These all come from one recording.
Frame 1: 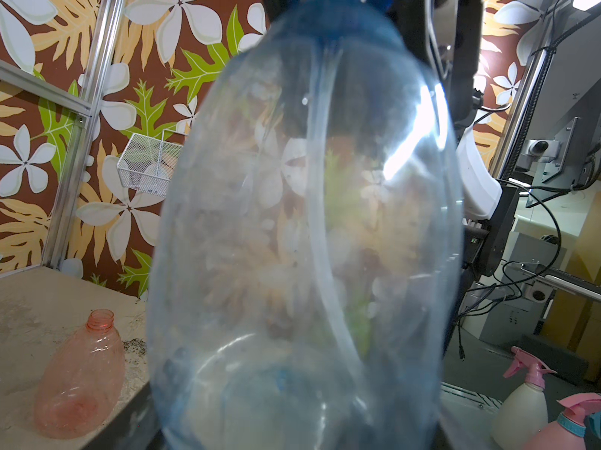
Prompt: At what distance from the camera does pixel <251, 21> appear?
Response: 61.3 centimeters.

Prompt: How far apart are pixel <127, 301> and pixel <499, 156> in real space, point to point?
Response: 95.5 centimeters.

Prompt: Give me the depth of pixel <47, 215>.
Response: 60.0 centimeters.

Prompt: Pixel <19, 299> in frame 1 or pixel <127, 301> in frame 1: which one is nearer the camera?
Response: Pixel <19, 299> in frame 1.

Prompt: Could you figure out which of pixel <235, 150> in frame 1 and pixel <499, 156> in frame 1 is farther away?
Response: Pixel <499, 156> in frame 1.

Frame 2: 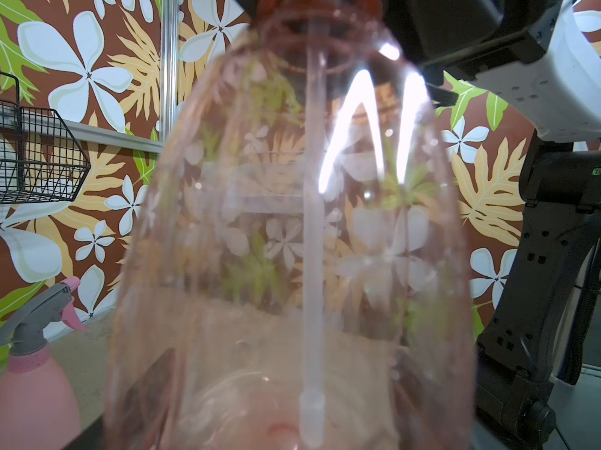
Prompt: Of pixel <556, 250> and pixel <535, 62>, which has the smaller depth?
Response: Pixel <535, 62>.

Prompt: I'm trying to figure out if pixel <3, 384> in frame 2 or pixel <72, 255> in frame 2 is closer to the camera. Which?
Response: Pixel <3, 384> in frame 2.

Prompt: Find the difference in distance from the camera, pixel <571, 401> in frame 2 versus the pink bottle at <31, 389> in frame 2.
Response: 28.2 centimeters.

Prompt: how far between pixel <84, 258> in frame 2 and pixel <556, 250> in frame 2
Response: 82.1 centimeters.

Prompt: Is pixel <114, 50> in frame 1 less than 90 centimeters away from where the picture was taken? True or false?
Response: True.

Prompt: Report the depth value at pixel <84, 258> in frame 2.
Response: 54.1 centimeters.

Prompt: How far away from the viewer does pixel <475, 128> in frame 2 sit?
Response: 57.4 centimeters.

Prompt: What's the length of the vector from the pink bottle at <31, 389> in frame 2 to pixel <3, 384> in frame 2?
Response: 2.3 centimeters.

